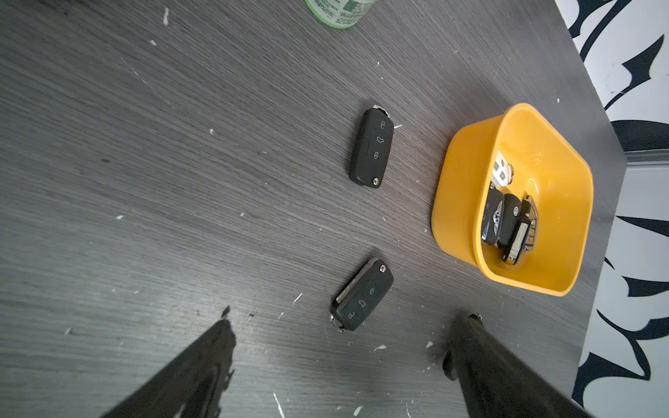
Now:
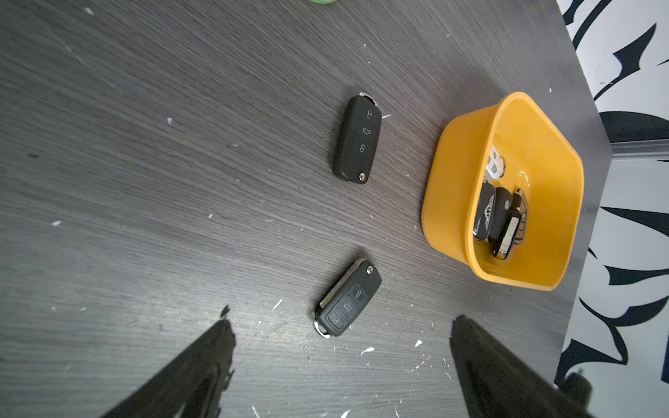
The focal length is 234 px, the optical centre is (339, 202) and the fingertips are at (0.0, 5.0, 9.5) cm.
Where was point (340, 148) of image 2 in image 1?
[356, 156]
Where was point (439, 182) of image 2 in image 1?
[447, 187]
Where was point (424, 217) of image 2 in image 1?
[434, 220]
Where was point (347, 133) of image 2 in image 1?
[362, 142]
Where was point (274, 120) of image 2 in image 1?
[298, 130]
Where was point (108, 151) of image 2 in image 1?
[162, 157]
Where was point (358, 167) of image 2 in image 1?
[372, 172]
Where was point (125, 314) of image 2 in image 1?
[169, 298]
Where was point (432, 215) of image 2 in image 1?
[441, 219]
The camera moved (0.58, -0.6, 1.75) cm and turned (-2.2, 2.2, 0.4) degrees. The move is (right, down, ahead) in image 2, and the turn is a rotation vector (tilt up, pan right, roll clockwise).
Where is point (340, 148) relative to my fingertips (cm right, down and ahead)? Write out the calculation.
Match in image 1: (356, 156)
Lens distortion: small
With the camera's turn undone = (356, 156) rotated by (2.2, -2.2, -0.4) degrees = (347, 147)
Parallax in x = 347 − 340 = 7 px, too small to triangulate
Depth ≈ 18.3 cm
Right of the camera ≈ 0.1 cm
Down from the camera ≈ -3.9 cm
Offset = (right, down, depth) − fingertips = (0.1, -3.9, 18.3) − (0.0, 5.0, 9.5) = (0.1, -8.9, 8.8) cm
Would the fingertips close on that exact spot? no
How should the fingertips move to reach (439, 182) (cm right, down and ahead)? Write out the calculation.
Match in image 1: (447, 187)
Lens distortion: small
With the camera's turn undone = (447, 187) rotated by (2.2, -2.2, -0.4) degrees = (436, 178)
Parallax in y = 178 − 182 = -4 px, too small to triangulate
Depth ≈ 23.1 cm
Right of the camera ≈ 9.8 cm
Down from the camera ≈ -1.8 cm
Offset = (right, down, depth) − fingertips = (9.8, -1.8, 23.1) − (0.0, 5.0, 9.5) = (9.8, -6.8, 13.6) cm
Would the fingertips close on that exact spot? no
